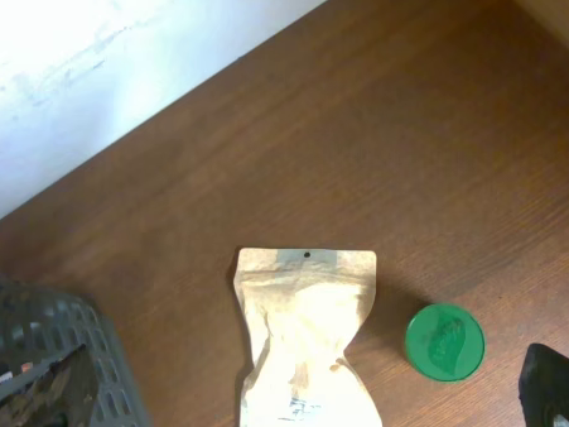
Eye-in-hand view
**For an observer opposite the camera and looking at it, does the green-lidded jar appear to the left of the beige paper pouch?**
yes

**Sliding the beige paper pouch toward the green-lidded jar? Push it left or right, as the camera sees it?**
right

